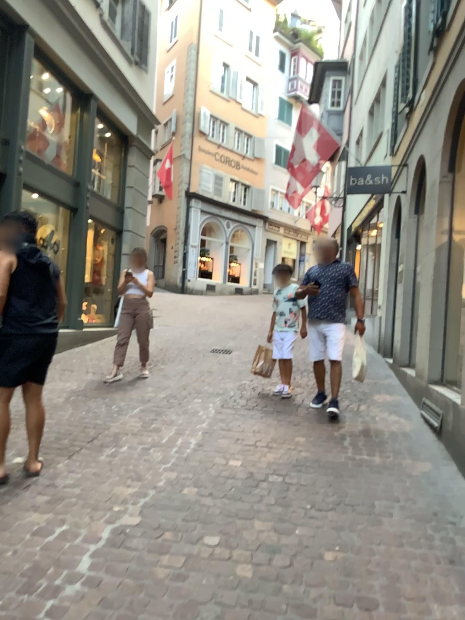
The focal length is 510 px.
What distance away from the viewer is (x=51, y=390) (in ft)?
16.3

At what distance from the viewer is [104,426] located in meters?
4.06

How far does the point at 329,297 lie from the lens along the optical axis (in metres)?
4.90

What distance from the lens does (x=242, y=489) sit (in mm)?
3064

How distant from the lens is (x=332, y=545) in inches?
97.0

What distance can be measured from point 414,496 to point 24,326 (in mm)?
2537

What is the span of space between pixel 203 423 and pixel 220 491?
1.23m

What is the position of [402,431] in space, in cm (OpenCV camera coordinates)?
(141, 106, 424)

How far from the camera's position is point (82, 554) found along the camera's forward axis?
2.31 meters

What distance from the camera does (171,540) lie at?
2457 mm

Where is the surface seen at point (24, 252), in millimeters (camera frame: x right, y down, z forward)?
(-1265, -313, 3131)

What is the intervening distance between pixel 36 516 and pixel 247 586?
1193mm

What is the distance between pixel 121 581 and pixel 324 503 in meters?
1.26

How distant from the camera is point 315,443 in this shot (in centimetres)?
390

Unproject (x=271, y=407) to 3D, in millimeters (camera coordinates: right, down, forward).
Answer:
(373, 975, 4828)

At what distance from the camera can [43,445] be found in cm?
363

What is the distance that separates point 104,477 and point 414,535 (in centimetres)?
179
